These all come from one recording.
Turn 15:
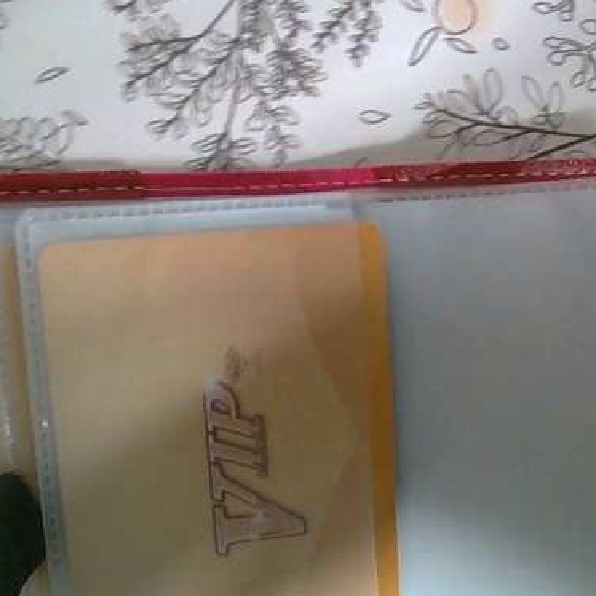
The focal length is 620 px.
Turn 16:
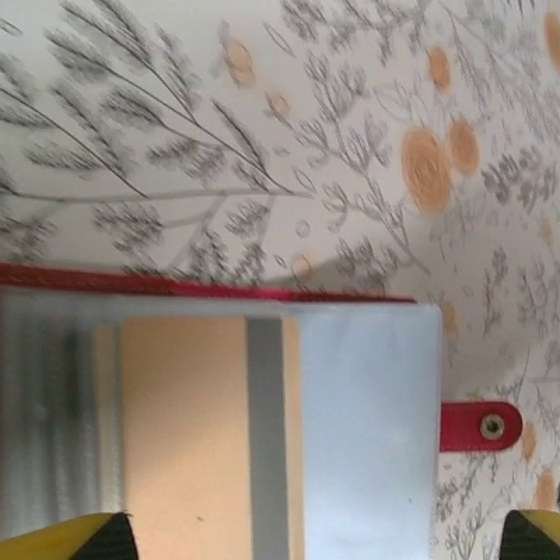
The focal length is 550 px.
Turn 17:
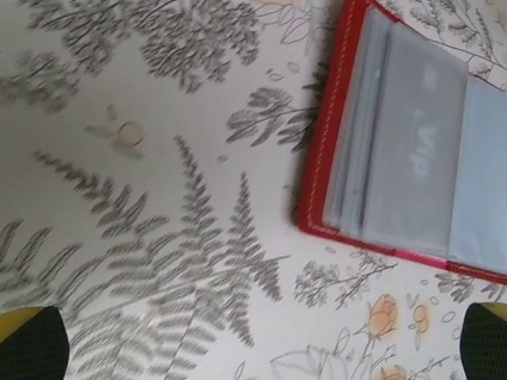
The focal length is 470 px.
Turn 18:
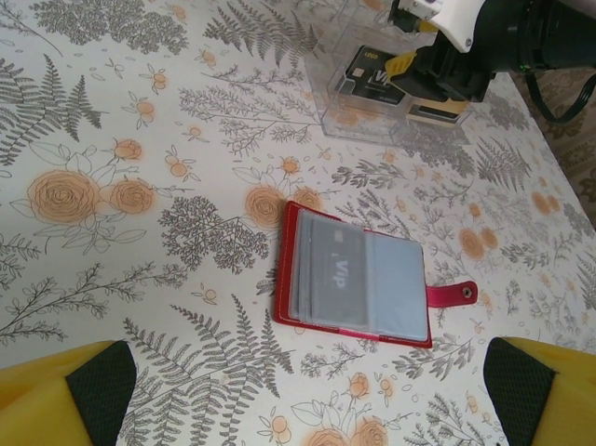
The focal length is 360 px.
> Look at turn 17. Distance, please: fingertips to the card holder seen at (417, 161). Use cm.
13.7
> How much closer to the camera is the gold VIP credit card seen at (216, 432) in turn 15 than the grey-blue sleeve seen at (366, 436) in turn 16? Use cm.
7.2
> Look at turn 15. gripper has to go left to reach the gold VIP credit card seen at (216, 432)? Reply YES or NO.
YES
